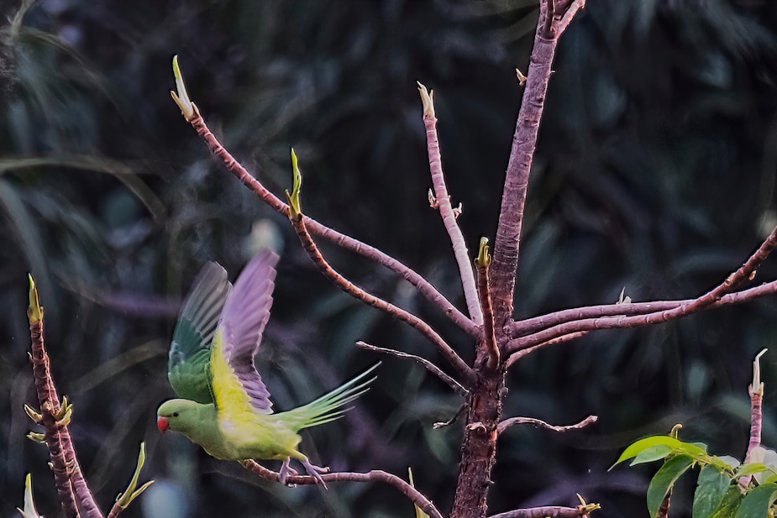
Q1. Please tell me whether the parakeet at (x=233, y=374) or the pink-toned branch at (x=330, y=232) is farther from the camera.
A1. parakeet

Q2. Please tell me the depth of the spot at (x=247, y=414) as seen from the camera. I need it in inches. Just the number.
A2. 85.4

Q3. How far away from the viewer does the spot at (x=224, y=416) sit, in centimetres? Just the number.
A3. 216.2

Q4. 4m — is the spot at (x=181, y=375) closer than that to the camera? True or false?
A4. True

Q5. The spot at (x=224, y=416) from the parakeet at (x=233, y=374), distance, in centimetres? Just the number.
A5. 5.4

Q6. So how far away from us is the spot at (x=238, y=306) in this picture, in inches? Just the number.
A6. 83.9

